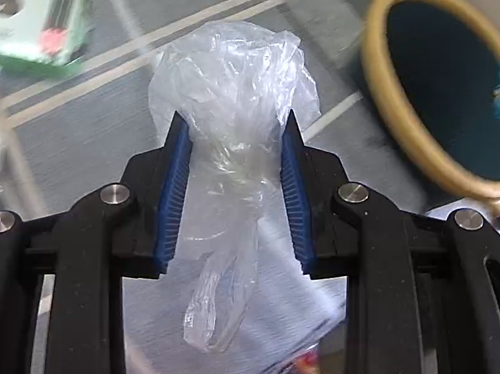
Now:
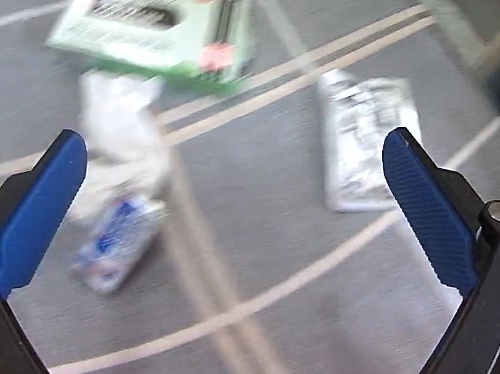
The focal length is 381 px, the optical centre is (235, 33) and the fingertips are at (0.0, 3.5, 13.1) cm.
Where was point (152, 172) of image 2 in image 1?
out of view
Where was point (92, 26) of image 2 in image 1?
out of view
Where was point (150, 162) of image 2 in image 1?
out of view
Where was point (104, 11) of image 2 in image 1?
out of view
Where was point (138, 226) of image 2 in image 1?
out of view
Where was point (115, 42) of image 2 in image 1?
out of view
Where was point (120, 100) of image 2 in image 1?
out of view
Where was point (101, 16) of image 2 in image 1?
out of view
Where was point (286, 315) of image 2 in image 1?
[128, 290]
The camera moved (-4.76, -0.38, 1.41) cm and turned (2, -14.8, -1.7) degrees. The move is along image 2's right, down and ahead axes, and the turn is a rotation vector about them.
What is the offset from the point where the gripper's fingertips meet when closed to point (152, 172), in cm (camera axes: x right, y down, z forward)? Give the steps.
Same point in image 1: out of view, so can't triangulate
Depth ≈ 19.2 cm
Right of the camera ≈ -4.4 cm
Down from the camera ≈ 7.5 cm
From the fingertips = (right, down, depth) − fingertips = (-4.4, 7.5, 19.2) − (0.0, 3.5, 13.1) = (-4.4, 4.0, 6.1) cm
Between the fingers? no
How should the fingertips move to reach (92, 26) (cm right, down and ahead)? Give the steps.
Same point in image 1: out of view, so can't triangulate
Depth ≈ 24.4 cm
Right of the camera ≈ -9.6 cm
Down from the camera ≈ -0.5 cm
From the fingertips = (right, down, depth) − fingertips = (-9.6, -0.5, 24.4) − (0.0, 3.5, 13.1) = (-9.6, -4.0, 11.3) cm
Between the fingers? no
